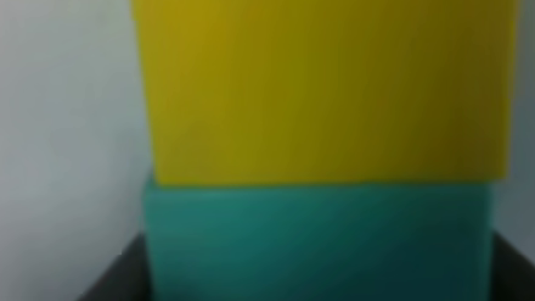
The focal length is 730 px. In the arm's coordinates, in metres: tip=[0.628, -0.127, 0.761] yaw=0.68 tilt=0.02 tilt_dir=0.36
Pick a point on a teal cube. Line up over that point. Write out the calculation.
Teal cube: pixel (320, 276)
Where the gripper would land: (302, 272)
Error right in the picture ≈ 0.000 m
Error up in the picture ≈ 0.016 m
Picture right, in the arm's axes = (cos(yaw), sin(yaw)) = (cos(0.68), sin(0.68)) = (0.778, 0.629)
Picture up, in the arm's axes = (-sin(yaw), cos(yaw)) = (-0.629, 0.778)
Move = error right · picture right + error up · picture up = 0.000 · (0.778, 0.629) + 0.016 · (-0.629, 0.778) = (-0.010, 0.012) m
Target = tip + move = (0.628, -0.127) + (-0.010, 0.012) = (0.618, -0.115) m
Distance to move = √((-0.010)² + 0.012²) = 0.016 m
Lined up already (within 0.02 m)? 0.016 < 0.02, so yes
